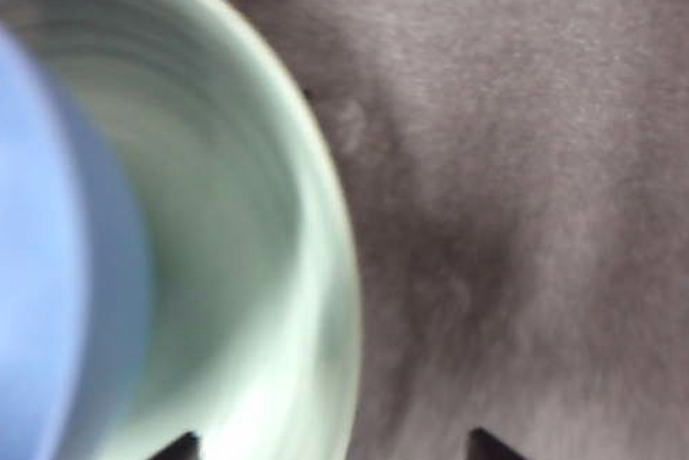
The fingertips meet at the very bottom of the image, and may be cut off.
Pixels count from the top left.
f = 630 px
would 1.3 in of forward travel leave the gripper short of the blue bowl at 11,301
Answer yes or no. yes
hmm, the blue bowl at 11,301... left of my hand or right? left
